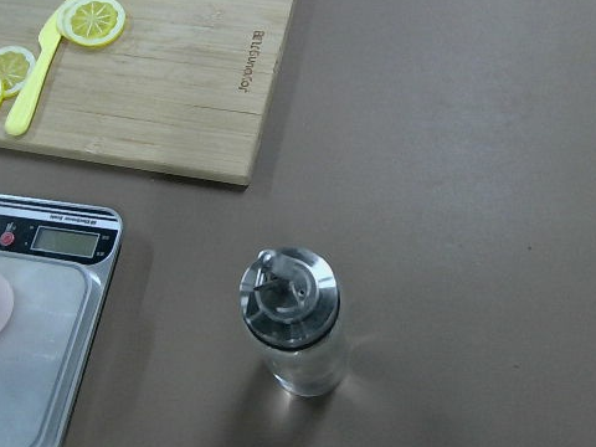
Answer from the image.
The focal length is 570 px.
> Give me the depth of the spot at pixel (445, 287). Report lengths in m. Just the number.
0.447
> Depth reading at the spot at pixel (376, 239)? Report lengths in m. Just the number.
0.465
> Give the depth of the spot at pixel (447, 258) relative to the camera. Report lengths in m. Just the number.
0.455
